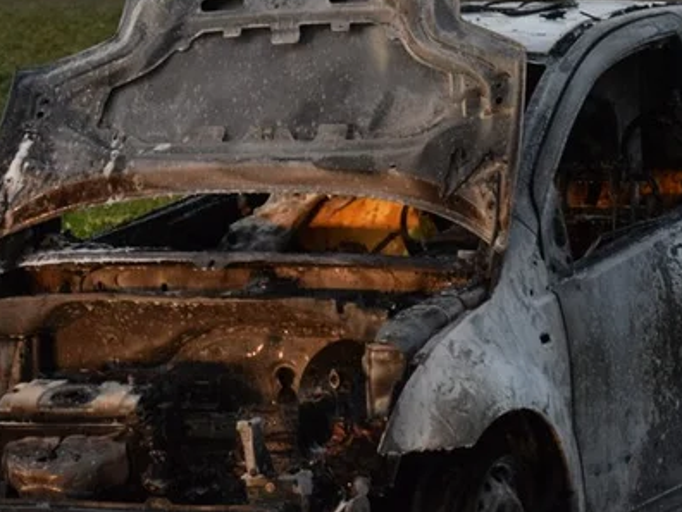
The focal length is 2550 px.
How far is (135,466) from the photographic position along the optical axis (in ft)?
23.6

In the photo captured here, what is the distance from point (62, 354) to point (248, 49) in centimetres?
113

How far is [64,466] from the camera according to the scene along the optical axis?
23.2 ft

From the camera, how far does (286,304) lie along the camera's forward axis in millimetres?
7263

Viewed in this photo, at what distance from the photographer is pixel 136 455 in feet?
23.6

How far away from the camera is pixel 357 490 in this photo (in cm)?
686

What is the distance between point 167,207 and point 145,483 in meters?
1.76

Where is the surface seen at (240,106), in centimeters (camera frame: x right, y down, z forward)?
(-31, -46, 788)

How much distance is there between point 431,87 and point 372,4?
395 mm

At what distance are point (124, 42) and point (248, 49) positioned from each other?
0.45 m

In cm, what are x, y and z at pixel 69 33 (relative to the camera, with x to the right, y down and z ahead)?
(-757, -619, 7126)

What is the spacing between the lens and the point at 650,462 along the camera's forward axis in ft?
25.5

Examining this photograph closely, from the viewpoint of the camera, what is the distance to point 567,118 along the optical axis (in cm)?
762

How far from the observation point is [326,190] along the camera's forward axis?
752 centimetres

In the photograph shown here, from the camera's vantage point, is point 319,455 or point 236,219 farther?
point 236,219

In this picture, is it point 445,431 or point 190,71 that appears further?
point 190,71

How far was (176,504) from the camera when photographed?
23.1ft

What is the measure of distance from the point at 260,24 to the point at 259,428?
1570 millimetres

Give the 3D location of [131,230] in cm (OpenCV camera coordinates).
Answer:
(-71, -9, 866)

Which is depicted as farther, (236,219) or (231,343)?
(236,219)

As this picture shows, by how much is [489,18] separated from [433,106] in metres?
0.84
